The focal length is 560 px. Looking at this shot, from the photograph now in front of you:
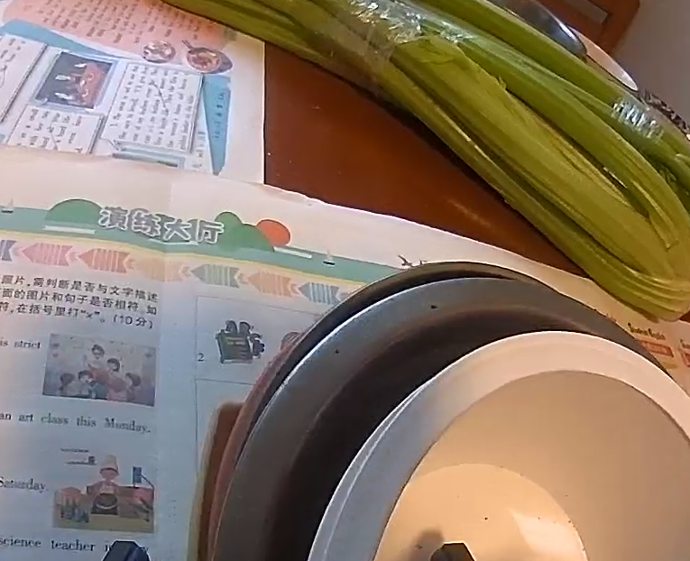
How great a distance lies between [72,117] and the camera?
0.720 ft

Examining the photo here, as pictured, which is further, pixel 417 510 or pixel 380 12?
pixel 380 12

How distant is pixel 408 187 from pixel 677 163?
0.222 metres

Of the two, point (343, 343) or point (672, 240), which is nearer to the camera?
point (343, 343)

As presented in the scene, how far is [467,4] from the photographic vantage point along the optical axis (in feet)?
1.324

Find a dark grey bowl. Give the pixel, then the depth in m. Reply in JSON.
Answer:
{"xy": [305, 439], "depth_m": 0.091}

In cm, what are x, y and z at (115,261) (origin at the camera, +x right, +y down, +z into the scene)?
(-7.8, -0.9, 18.1)

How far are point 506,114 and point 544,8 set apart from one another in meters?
0.336

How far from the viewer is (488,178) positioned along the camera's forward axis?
318 mm

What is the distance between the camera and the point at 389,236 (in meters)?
0.253

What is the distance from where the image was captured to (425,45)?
0.295 m

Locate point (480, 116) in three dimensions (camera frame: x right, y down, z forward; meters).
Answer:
(0.075, -0.094, 0.297)

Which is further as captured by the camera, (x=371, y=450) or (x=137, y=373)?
(x=137, y=373)

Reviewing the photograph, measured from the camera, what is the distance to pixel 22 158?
7.58 inches

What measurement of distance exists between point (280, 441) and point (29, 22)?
28.3 cm

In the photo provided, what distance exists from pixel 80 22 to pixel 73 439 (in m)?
0.246

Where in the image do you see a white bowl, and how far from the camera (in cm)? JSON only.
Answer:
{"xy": [576, 477], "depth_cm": 12.5}

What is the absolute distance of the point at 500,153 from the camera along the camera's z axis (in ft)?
0.990

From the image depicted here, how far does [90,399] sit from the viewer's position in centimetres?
14.8
